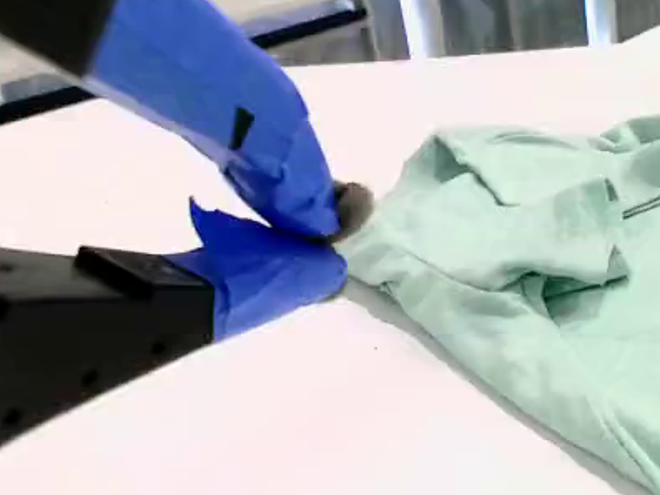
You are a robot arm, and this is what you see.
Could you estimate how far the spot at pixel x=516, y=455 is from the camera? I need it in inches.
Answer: about 8 inches
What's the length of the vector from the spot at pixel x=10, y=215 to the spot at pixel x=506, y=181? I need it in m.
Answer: about 0.38 metres
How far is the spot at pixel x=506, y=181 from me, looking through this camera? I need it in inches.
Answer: about 14 inches
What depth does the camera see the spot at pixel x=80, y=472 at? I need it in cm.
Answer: about 24 centimetres
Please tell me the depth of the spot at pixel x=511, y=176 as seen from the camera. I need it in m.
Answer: about 0.37 metres
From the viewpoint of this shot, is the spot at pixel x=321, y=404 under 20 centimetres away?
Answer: no
